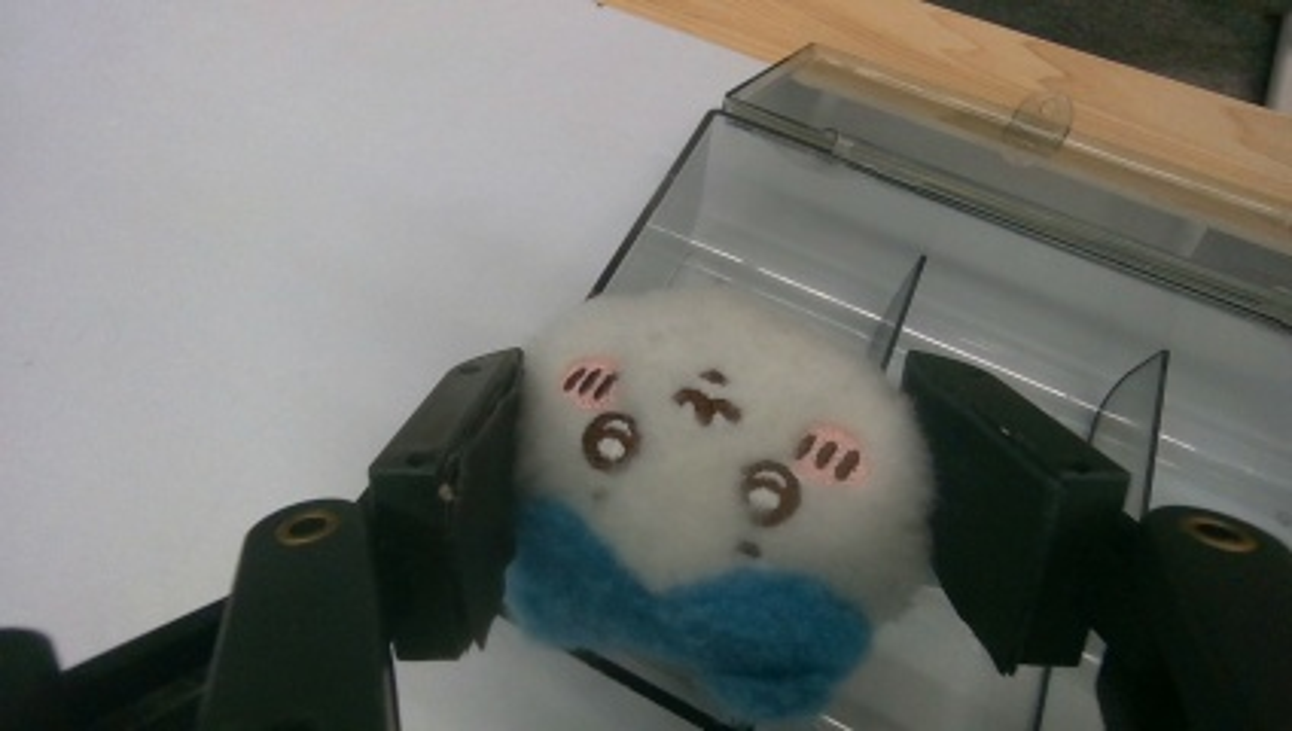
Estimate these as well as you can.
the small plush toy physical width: 4.7 cm
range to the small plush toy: 7.1 cm
